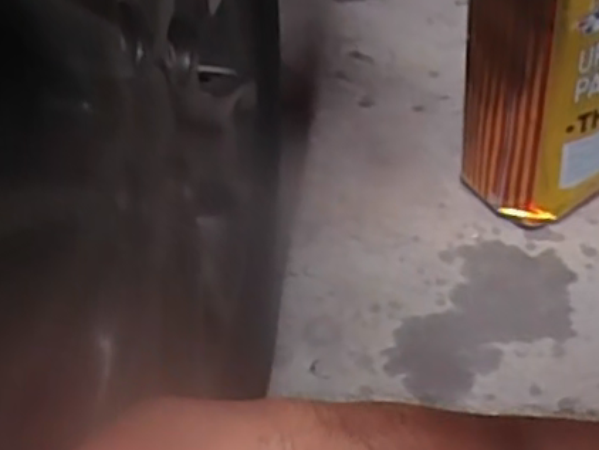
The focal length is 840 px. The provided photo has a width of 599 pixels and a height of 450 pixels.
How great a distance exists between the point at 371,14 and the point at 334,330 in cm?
47.6

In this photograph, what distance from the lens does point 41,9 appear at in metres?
0.33

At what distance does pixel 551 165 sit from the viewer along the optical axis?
67.5 centimetres

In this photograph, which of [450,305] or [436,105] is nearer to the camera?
[450,305]

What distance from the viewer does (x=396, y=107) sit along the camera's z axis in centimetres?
87.3

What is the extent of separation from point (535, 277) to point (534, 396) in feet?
0.38

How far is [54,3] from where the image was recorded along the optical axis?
13.18 inches

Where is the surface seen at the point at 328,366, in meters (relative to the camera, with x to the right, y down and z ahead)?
(0.023, 0.112, 0.651)

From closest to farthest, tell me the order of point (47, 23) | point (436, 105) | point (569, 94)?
1. point (47, 23)
2. point (569, 94)
3. point (436, 105)

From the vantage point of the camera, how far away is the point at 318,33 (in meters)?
0.96

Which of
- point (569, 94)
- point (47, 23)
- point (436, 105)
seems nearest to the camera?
point (47, 23)

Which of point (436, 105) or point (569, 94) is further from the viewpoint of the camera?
point (436, 105)

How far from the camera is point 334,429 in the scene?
0.629 ft

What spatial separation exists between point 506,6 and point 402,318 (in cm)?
25.1

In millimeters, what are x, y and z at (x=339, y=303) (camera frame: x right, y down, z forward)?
(34, 66, 695)

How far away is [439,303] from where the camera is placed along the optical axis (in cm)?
68.3

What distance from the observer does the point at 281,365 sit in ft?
2.16

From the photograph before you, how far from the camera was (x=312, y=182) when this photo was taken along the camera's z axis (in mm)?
781

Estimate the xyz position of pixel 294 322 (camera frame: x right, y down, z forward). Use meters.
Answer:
(-0.003, 0.081, 0.685)

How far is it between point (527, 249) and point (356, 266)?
0.487 feet

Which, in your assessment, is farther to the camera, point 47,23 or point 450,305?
point 450,305

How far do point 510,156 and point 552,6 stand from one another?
0.15 m

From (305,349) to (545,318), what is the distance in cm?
19.3
